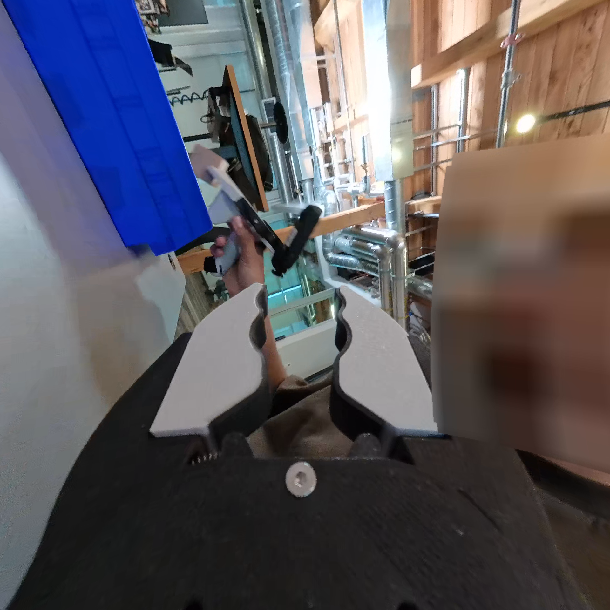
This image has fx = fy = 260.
The camera sees pixel (397, 435) at a depth of 6 cm.
Between pixel (531, 11) and pixel (135, 192), the lens is nearest to pixel (135, 192).
Checking pixel (372, 106) against pixel (60, 340), the farther from the camera turns out to be pixel (372, 106).
The distance separating pixel (372, 106) and pixel (531, 11) is roughly 118 cm.
